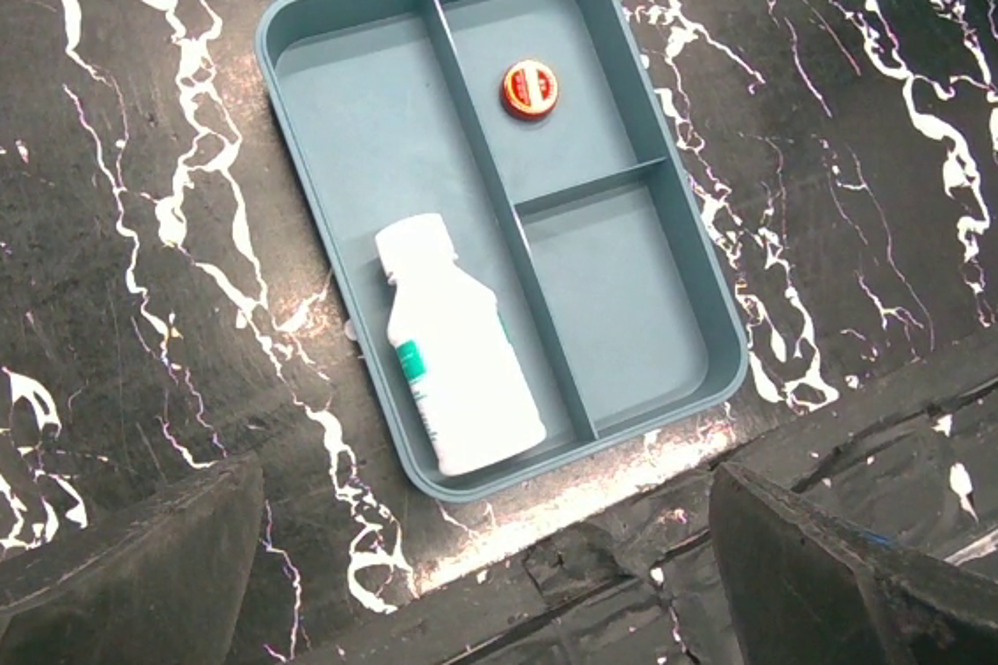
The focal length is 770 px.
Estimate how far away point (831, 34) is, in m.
0.383
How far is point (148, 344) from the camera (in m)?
0.307
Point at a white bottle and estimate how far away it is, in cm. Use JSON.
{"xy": [457, 355], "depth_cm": 29.3}
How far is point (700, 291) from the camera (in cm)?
34.4
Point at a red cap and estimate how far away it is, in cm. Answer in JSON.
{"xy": [531, 87], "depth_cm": 34.0}
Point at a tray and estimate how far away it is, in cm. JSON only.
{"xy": [609, 295], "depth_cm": 34.7}
